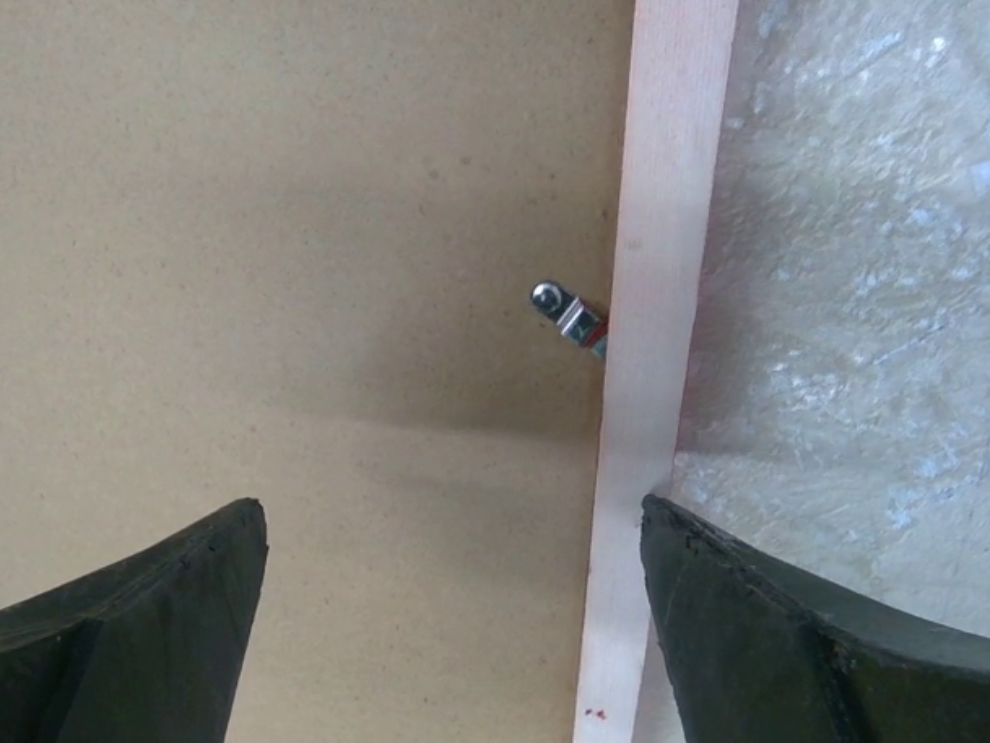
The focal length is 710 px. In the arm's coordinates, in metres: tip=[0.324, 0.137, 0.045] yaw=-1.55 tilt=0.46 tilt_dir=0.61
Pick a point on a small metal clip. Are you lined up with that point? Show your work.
Small metal clip: at (582, 322)
Going straight down, the gripper lands at: (487, 443)
Error right in the image ≈ 0.022 m
Error up in the image ≈ 0.034 m
Image right, in the arm's axes = (cos(yaw), sin(yaw)) = (cos(-1.55), sin(-1.55)) = (0.021, -1.000)
Image up, in the arm's axes = (-sin(yaw), cos(yaw)) = (1.000, 0.021)
Move = error right * image right + error up * image up = 0.022 * (0.021, -1.000) + 0.034 * (1.000, 0.021) = (0.034, -0.021) m
New position = tip + move = (0.324, 0.137) + (0.034, -0.021) = (0.358, 0.116) m
Length of the move = sqrt(0.034^2 + (-0.021)^2) = 0.040 m
Lined up (within 0.02 m)? 0.040 >= 0.02, so no
